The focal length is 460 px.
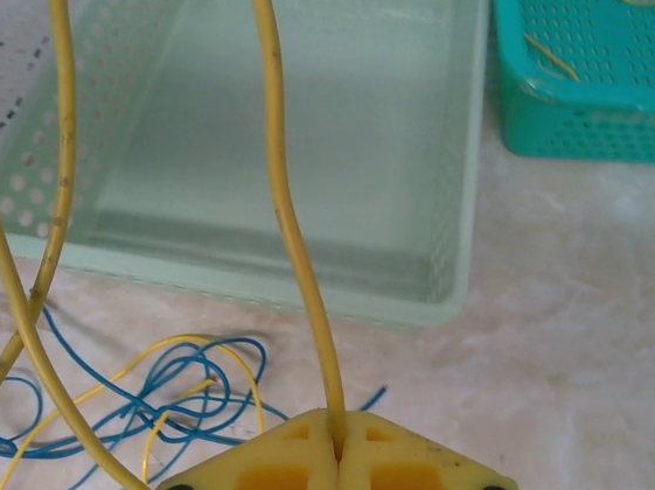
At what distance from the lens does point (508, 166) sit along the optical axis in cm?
33.2

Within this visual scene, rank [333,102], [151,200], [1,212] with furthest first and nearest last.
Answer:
[333,102]
[151,200]
[1,212]

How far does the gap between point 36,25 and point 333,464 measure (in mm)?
465

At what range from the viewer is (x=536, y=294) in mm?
292

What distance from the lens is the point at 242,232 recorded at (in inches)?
12.41

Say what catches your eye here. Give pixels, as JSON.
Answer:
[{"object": "blue cables", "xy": [137, 403]}, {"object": "thick yellow cable", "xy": [285, 211]}]

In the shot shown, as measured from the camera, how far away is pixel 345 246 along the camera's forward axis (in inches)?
12.11

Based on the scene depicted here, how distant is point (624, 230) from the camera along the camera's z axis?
0.308 metres

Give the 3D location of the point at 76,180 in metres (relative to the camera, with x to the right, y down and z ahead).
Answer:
(-0.164, -0.042, 0.304)

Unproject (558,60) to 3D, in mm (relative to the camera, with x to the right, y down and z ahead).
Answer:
(183, -146, 362)

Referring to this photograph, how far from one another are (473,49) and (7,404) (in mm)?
351

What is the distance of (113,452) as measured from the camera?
0.262 metres

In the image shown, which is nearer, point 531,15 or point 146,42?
point 146,42

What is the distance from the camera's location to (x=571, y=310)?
0.941ft

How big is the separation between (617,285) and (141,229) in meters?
0.320

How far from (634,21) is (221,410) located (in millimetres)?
441

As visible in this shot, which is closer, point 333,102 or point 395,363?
point 395,363

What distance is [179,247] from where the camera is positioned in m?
0.312
